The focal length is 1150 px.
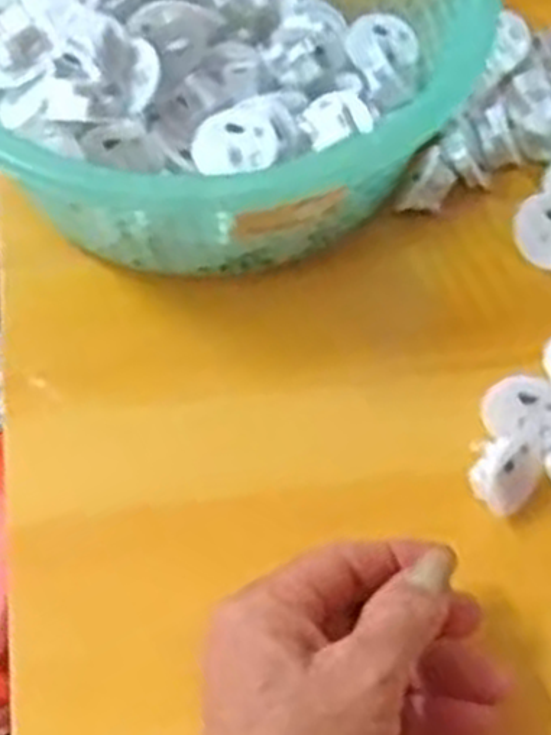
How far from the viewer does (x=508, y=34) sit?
1.865 feet

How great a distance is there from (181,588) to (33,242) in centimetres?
17.4

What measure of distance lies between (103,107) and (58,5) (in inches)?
2.49

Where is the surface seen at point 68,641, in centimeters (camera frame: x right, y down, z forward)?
(-7.5, 9.9, 41.2)

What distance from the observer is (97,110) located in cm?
44.9

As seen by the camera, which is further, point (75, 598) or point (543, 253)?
point (543, 253)

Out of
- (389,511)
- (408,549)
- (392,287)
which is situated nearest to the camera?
(408,549)

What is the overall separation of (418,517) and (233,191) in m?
0.143

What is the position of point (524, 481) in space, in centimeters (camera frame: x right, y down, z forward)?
(9.4, 4.3, 43.7)

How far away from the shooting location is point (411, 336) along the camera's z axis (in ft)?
1.599

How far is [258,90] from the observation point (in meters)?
0.494

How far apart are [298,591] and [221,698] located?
0.150 feet

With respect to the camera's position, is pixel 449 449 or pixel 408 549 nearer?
pixel 408 549

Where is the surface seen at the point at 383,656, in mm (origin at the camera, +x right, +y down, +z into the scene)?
(31, 84, 332)

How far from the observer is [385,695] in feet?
1.070

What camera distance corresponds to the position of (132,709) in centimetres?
40.7

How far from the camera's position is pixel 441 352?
1.585 feet

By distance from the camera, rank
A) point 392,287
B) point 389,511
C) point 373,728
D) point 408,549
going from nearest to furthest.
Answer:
point 373,728
point 408,549
point 389,511
point 392,287

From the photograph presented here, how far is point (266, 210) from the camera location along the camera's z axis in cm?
44.8

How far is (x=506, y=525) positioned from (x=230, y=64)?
0.223 meters

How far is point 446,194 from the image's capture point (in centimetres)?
52.1

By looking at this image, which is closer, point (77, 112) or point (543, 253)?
point (77, 112)

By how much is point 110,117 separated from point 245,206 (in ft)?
0.209
